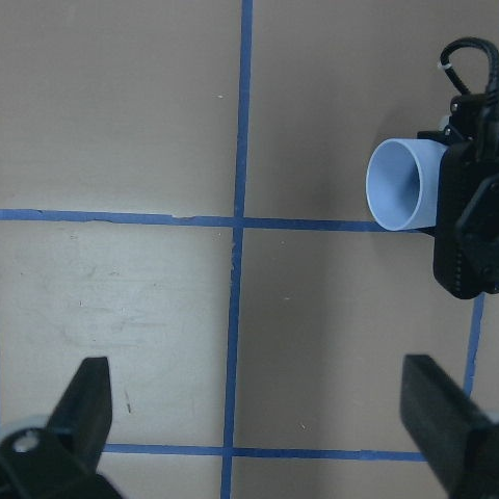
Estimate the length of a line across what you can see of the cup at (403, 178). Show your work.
Actual size ~ 7.5 cm
Endpoints: (396, 230), (410, 138)
Size in the image = sqrt((410 - 396)**2 + (230 - 138)**2) = 93 px
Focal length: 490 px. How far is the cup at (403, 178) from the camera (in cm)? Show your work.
Depth = focal length * actual size / size in the image = 490 * 7.5 / 93 = 39.5 cm
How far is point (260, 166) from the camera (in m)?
0.46
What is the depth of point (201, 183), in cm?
45.8
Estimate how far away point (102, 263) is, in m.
0.47
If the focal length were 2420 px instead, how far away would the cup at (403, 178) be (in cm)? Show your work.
Depth = focal length * actual size / size in the image = 2420 * 7.5 / 93 = 195.2 cm
